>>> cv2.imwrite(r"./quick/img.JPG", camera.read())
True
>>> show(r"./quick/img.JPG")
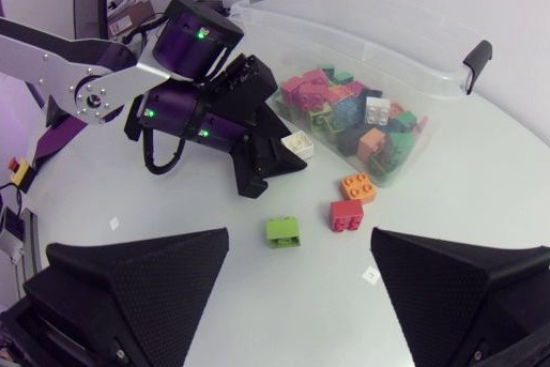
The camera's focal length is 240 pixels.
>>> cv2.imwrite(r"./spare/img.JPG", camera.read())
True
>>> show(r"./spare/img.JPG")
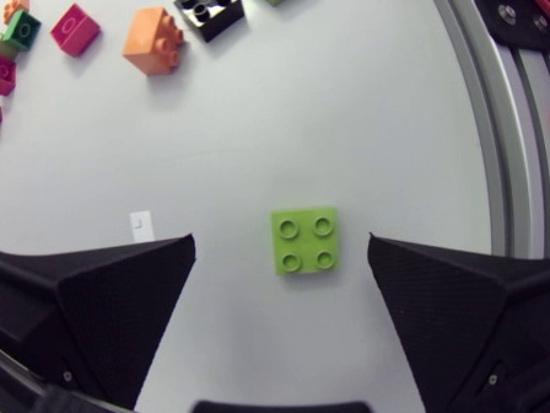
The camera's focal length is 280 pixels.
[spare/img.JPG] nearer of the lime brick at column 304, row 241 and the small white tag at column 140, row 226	The lime brick
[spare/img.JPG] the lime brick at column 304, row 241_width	0.03 metres
